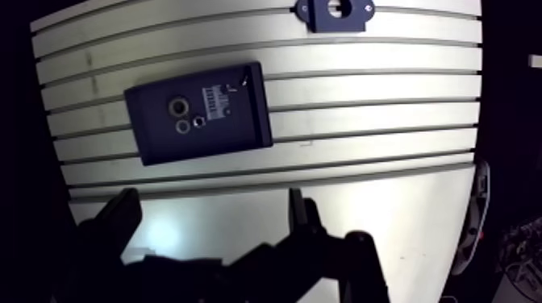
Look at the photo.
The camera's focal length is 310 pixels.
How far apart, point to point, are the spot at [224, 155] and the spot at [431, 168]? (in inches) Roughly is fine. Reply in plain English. From the spot at [224, 155] to the spot at [431, 168] it is 15 inches.
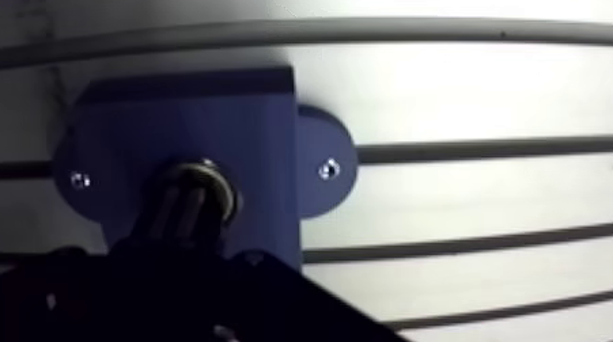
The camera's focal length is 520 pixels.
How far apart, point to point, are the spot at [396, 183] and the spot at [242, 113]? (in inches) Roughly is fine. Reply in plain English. From the spot at [396, 183] to the spot at [242, 113] it is 3 inches.
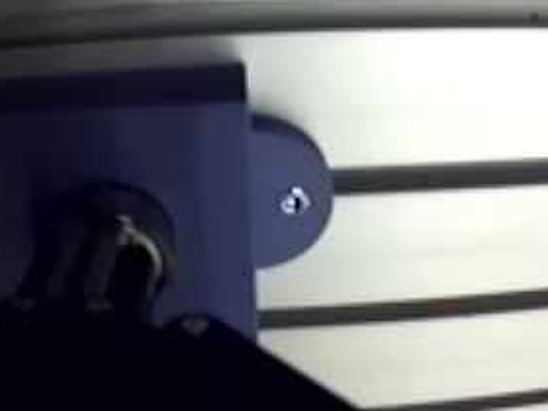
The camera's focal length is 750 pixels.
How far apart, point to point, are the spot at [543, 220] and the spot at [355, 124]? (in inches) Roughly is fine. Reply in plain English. From the spot at [543, 220] to the spot at [355, 124] it is 3 inches.
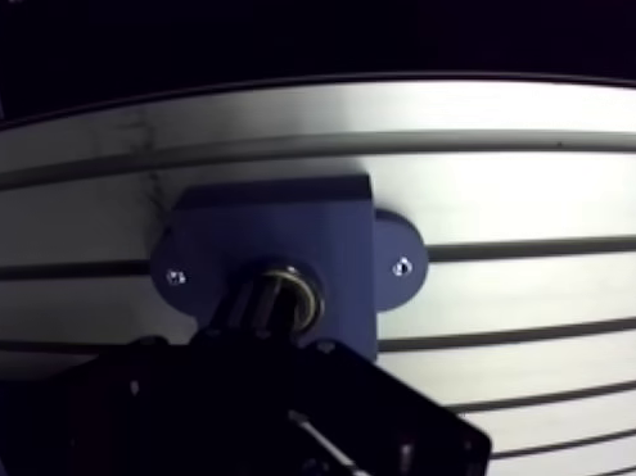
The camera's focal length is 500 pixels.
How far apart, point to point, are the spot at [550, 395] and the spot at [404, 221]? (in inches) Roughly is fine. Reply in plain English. From the spot at [550, 395] to the spot at [404, 221] it is 6 inches.
